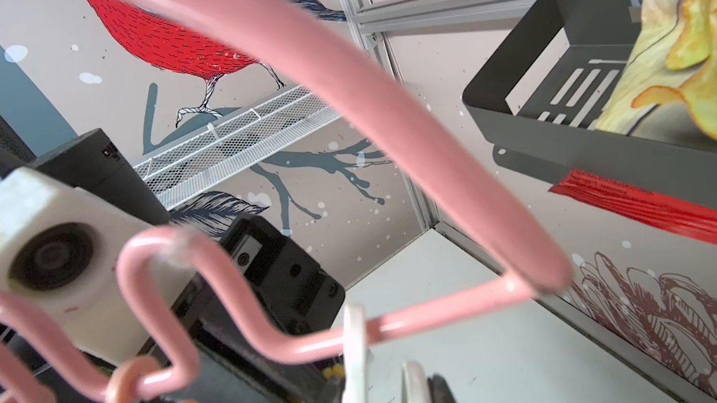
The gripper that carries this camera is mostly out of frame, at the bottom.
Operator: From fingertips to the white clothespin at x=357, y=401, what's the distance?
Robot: Approximately 2.8 centimetres
